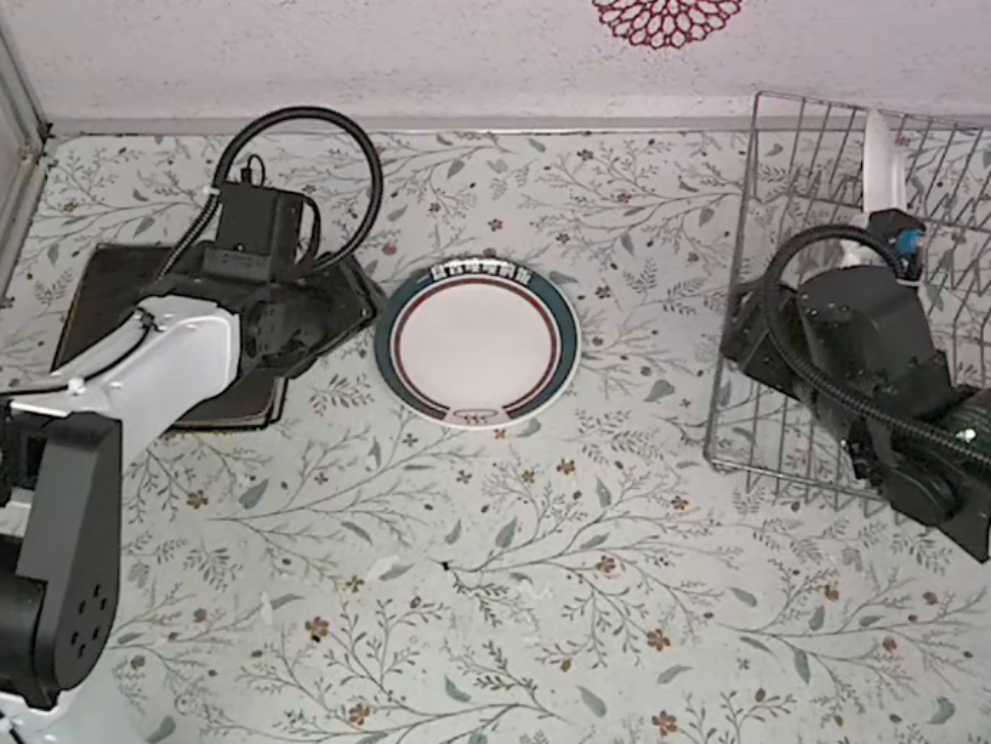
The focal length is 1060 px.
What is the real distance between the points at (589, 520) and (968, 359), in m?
0.41
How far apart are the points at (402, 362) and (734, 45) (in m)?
0.53
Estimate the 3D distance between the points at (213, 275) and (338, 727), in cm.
36.9
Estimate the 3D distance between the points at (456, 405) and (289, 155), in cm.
38.6
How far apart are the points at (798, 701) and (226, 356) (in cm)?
53.1
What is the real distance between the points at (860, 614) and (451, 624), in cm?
34.0
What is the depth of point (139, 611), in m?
0.88
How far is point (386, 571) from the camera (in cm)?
90.6
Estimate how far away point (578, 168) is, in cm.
120.2
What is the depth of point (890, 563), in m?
0.91
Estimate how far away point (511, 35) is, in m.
1.19
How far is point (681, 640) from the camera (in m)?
0.87
